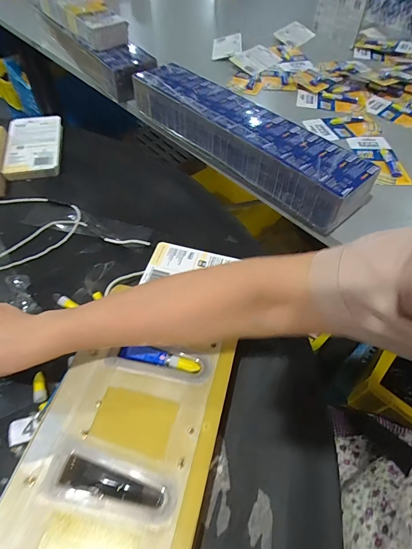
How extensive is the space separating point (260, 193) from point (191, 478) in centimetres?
46.8

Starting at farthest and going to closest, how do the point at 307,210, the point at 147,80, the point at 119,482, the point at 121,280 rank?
the point at 147,80, the point at 307,210, the point at 121,280, the point at 119,482

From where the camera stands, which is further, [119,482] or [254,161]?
[254,161]

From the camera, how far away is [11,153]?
1.986 feet

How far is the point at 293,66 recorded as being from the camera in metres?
1.002

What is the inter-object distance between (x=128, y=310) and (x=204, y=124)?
45.6cm

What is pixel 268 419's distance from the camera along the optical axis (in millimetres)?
349

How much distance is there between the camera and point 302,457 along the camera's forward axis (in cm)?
33.1

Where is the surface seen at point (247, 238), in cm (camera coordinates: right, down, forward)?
(6.5, -5.6, 50.8)

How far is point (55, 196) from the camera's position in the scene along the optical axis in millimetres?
583

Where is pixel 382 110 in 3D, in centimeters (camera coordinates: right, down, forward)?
(44.9, -41.6, 82.1)

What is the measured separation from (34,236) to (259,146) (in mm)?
395

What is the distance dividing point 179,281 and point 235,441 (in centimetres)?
18.2

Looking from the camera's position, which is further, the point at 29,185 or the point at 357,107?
the point at 357,107

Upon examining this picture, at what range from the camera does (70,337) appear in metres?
0.297

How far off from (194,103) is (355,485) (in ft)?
2.161

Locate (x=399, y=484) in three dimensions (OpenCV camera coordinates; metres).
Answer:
(0.184, 0.199, 0.306)

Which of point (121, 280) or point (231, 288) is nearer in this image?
point (231, 288)

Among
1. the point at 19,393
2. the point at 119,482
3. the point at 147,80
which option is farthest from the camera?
the point at 147,80

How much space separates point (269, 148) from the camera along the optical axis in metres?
0.549

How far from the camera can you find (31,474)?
283 mm

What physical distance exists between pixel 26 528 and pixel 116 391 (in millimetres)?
122

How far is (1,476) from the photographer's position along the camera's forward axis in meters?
0.317
